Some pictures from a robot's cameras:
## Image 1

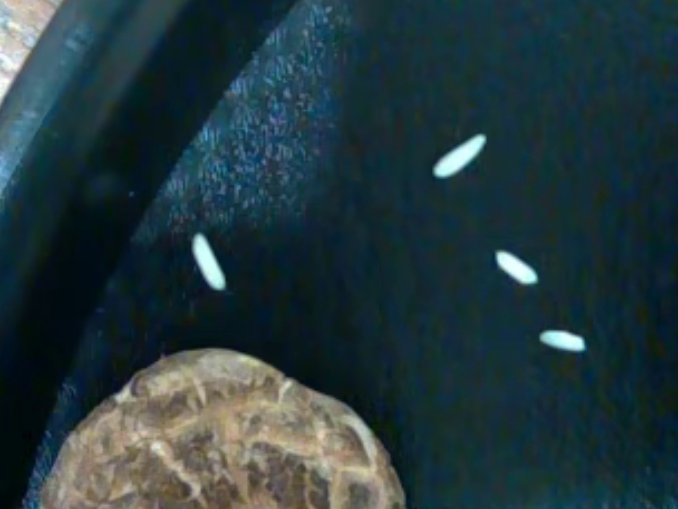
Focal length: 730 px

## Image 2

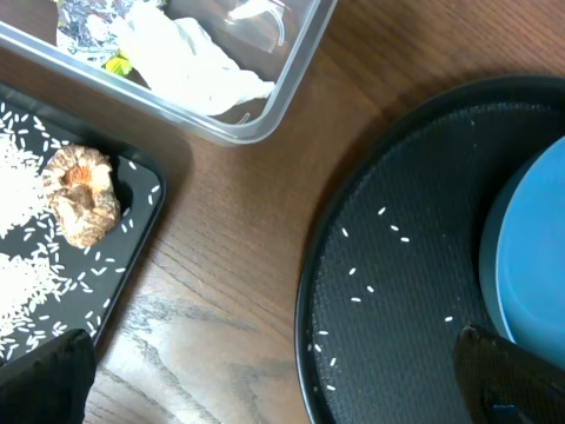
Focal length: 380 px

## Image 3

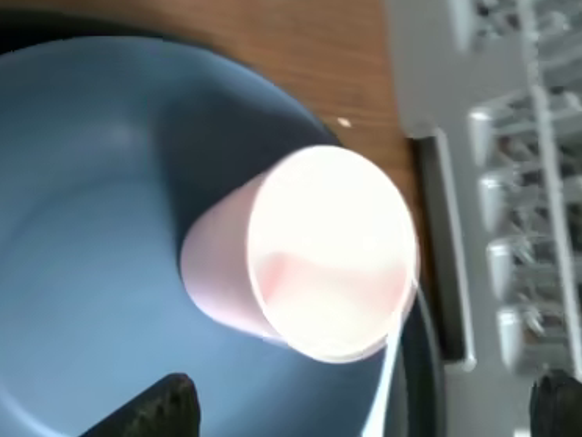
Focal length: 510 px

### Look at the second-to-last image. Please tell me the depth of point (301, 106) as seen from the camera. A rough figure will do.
Maybe 28 cm.

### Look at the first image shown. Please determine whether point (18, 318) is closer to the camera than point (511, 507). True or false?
true

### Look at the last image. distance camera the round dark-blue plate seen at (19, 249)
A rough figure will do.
Looks like 21 cm.

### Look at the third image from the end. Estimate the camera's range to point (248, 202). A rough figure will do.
Estimated at 8 cm.

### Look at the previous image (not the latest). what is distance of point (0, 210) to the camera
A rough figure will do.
It's roughly 25 cm from the lens.

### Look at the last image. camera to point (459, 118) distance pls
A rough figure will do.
30 cm from the camera.

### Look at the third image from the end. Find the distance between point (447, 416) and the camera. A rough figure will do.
It's roughly 10 cm from the lens.

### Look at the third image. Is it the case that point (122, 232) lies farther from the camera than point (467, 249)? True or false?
false

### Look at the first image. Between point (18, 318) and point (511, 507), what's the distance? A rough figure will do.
My estimate is 7 cm.

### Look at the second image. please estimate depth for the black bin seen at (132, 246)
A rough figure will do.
Approximately 26 cm.

